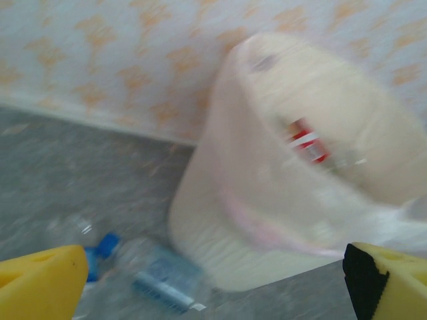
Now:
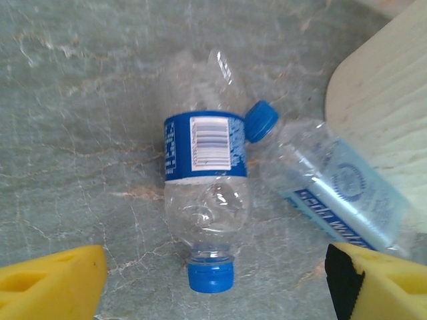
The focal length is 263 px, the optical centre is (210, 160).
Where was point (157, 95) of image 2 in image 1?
[47, 240]
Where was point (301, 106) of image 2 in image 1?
[150, 224]
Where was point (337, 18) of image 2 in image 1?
[176, 161]
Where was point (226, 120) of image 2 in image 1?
hidden
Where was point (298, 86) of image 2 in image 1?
[148, 212]
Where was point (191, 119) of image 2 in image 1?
hidden
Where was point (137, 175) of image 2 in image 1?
hidden
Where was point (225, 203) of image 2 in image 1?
hidden
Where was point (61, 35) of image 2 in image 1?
out of view
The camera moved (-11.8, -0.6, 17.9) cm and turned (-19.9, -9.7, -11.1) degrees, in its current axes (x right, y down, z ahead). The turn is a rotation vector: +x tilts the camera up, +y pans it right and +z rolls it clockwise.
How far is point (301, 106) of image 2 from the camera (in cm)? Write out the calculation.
Same point in image 1: (150, 224)
Lens distortion: small
Without the rotation = (150, 224) rotated by (19.9, 9.7, 11.1) degrees = (194, 123)
Disparity in x = 194 - 301 = -107 px
Pixels from centre = 194 - 210 = -16 px
Depth = (focal length * move right - pixels from centre * move ahead) / disparity = (263 * (-11.8) - (-16) * 17.9) / (-107) = (-3103.4 - (-286.4)) / (-107) = -2817 / (-107) = 26.3 cm
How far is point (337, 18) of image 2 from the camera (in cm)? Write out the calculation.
Same point in image 1: (176, 161)
Lens distortion: small
Without the rotation = (176, 161) rotated by (19.9, 9.7, 11.1) degrees = (230, 64)
Disparity in x = 230 - 337 = -107 px
Pixels from centre = 230 - 210 = 20 px
Depth = (focal length * move right - pixels from centre * move ahead) / disparity = (263 * (-11.8) - 20 * 17.9) / (-107) = (-3103.4 - 358) / (-107) = -3461.4 / (-107) = 32.3 cm
